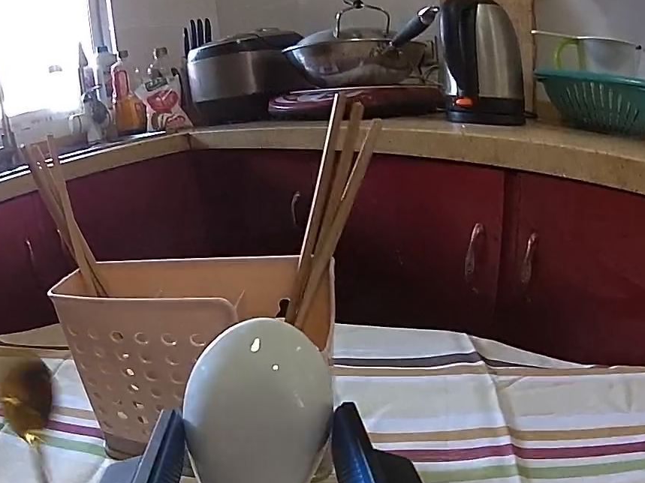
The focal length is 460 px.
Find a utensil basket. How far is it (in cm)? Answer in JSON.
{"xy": [137, 340], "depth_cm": 28.4}
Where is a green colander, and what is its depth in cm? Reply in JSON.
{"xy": [592, 100], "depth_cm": 58.3}
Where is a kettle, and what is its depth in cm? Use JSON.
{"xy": [479, 43], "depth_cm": 59.6}
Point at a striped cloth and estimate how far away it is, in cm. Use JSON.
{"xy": [504, 415], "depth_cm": 33.5}
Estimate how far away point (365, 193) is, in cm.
70.7
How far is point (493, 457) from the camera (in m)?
0.298
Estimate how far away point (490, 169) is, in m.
0.526
